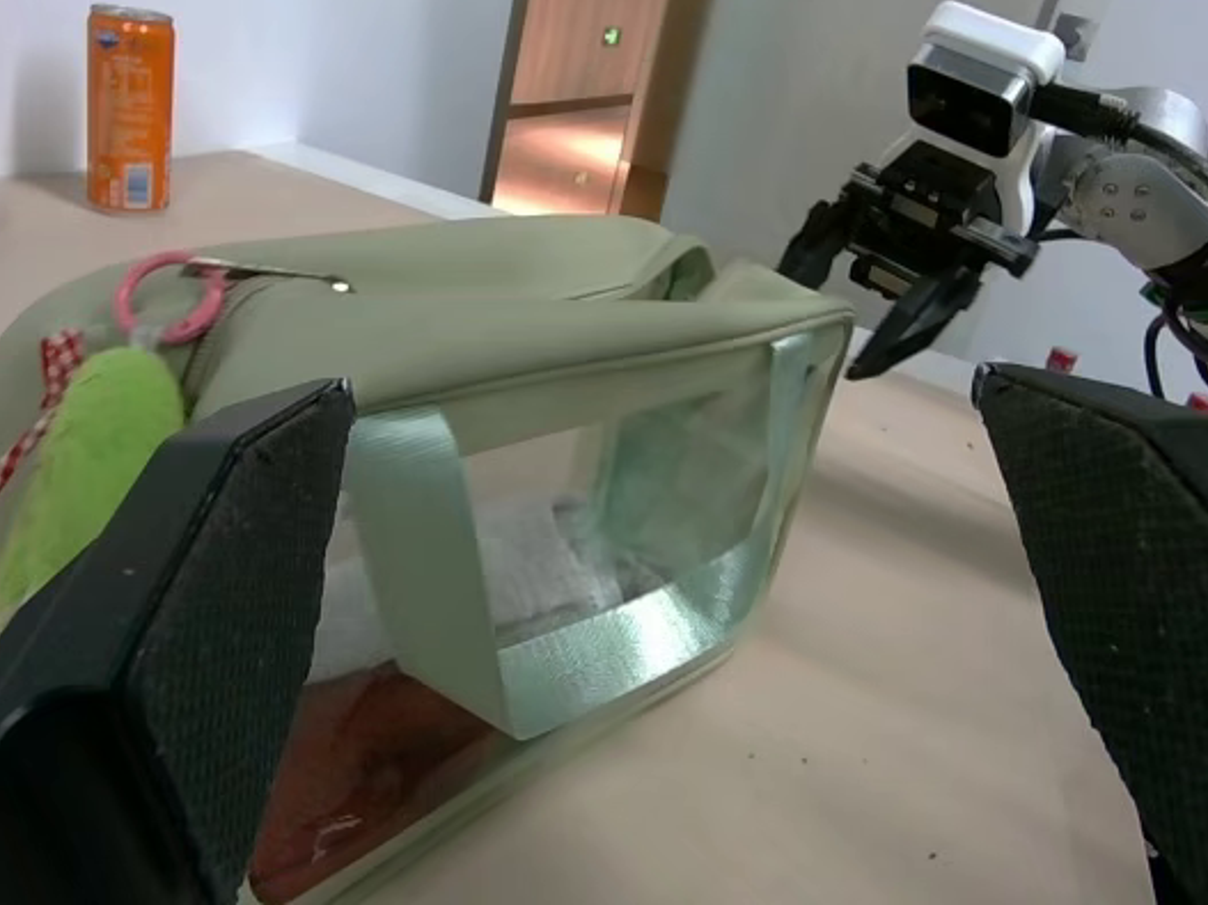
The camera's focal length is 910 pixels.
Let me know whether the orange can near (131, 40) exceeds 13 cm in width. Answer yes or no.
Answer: No
